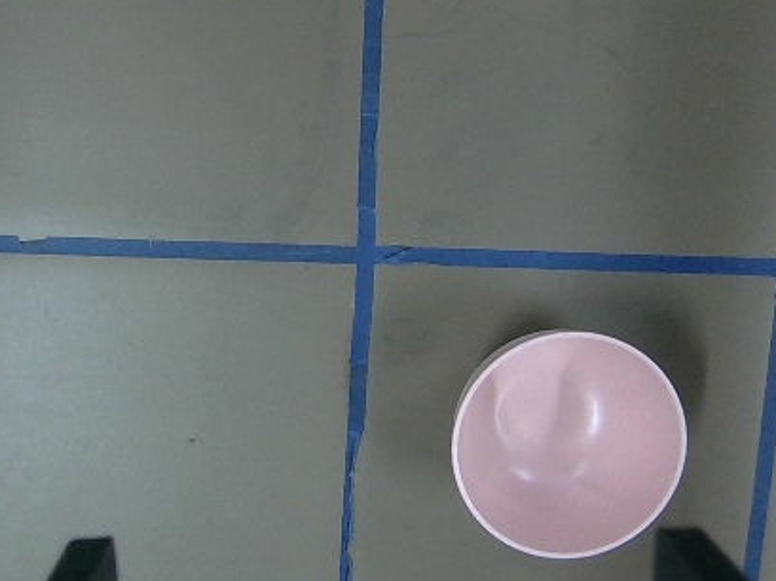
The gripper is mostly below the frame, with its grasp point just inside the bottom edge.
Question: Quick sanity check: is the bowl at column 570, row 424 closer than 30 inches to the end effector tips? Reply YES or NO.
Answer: YES

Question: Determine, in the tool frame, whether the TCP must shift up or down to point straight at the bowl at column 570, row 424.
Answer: down

